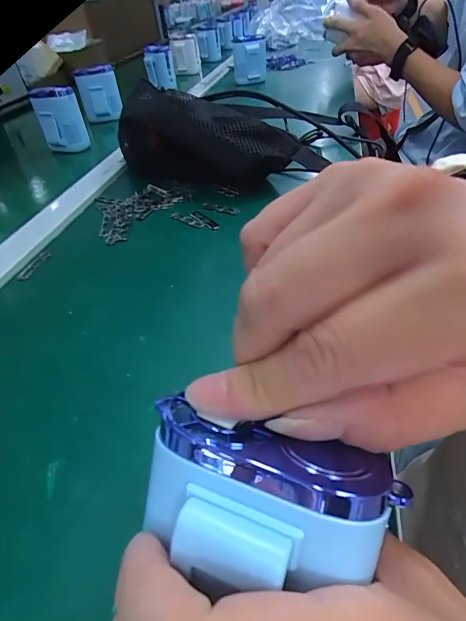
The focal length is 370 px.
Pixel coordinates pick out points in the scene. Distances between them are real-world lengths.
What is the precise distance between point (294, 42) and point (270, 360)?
1345mm

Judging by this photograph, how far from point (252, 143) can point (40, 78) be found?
83.6 centimetres

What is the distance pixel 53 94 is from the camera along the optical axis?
0.525 meters

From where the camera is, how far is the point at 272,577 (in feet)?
0.271

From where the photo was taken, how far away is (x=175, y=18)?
75.22 inches

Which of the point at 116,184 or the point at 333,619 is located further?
the point at 116,184

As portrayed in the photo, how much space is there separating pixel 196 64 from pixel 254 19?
483 millimetres

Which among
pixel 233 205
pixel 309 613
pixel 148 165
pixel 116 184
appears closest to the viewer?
pixel 309 613

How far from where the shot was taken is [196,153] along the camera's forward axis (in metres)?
0.387

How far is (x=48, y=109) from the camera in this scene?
1.749ft

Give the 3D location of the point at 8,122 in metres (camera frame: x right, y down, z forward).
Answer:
(-0.486, -0.408, 0.810)

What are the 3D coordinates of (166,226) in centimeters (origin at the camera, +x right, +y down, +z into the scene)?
(-6.5, -8.3, 36.9)

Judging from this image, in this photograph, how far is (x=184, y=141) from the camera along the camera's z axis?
0.390 meters

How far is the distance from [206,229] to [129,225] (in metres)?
0.079

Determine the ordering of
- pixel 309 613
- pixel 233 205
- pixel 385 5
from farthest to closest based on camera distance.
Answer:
pixel 385 5 > pixel 233 205 > pixel 309 613

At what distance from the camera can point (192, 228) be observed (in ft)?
1.188

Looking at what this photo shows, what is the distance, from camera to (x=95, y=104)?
66.9 cm

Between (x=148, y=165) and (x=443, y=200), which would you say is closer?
(x=443, y=200)

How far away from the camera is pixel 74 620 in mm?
583

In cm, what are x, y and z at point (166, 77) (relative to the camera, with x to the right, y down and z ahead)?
(-15.4, -53.8, 86.2)

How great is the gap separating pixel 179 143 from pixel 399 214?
0.354 m

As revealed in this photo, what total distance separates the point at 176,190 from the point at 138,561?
1.272 feet
